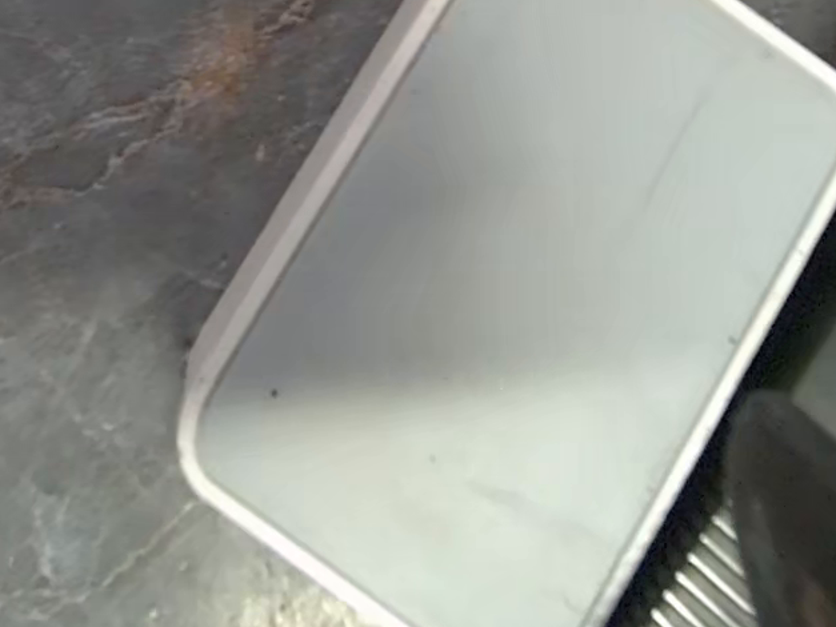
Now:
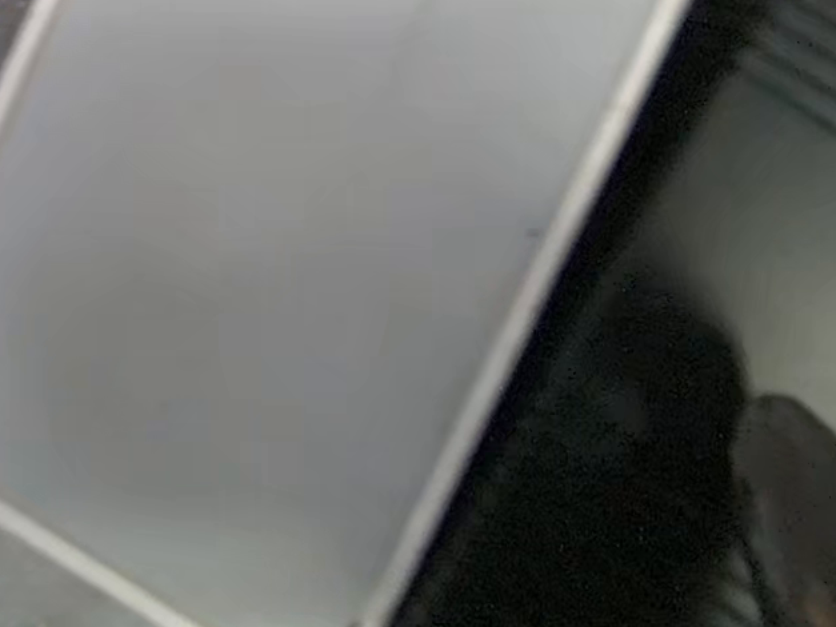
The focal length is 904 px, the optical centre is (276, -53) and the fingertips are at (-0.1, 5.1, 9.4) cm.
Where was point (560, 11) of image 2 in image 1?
[764, 174]
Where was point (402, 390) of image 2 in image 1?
[621, 458]
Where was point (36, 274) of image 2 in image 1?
[335, 338]
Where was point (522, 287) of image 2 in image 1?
[720, 381]
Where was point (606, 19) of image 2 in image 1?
[796, 185]
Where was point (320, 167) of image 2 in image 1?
[577, 273]
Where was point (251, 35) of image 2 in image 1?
[533, 161]
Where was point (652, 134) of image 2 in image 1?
[813, 272]
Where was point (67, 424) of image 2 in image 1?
[345, 469]
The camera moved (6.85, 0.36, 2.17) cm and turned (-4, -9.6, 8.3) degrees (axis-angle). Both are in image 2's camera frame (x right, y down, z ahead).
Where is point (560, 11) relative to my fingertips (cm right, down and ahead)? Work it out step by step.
Match in image 1: (764, 174)
Lens distortion: small
Without the rotation = (764, 174) rotated by (4, 9.6, -8.3) degrees = (1000, 39)
Shift in x = 1000 - 560 = 440 px
Pixels from centre = 1000 - 276 = 724 px
Depth = (focal length · move right - pixels from centre · move ahead) / shift = (904 · 6.85 - 724 · 2.17) / 440 = (6192.4 - 1571.08) / 440 = 4621.32 / 440 = 10.5 cm
Right of the camera = (x - centre x) · depth / focal length = (560 - 276) · 10.5 / 904 = 3.3 cm
Down from the camera = (y - centre y) · depth / focal length = (11 - (-53)) · 10.5 / 904 = 0.7 cm
Offset = (right, down, depth) - fingertips = (3.3, 0.7, 10.5) - (-0.1, 5.1, 9.4) = (3.4, -4.4, 1.1) cm
Between the fingers? no
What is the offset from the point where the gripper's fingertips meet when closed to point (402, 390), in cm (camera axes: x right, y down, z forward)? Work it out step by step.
Match in image 1: (621, 458)
Lens distortion: small
Without the rotation = (621, 458) rotated by (4, 9.6, -8.3) degrees = (863, 350)
Shift in x = 863 - 402 = 461 px
Pixels from centre = 863 - 276 = 587 px
Depth = (focal length · move right - pixels from centre · move ahead) / shift = (904 · 6.85 - 587 · 2.17) / 461 = (6192.4 - 1273.79) / 461 = 4918.61 / 461 = 10.7 cm
Right of the camera ≈ 1.5 cm
Down from the camera ≈ 4.9 cm
Offset = (right, down, depth) - fingertips = (1.5, 4.9, 10.7) - (-0.1, 5.1, 9.4) = (1.6, -0.2, 1.3) cm
Between the fingers? maybe
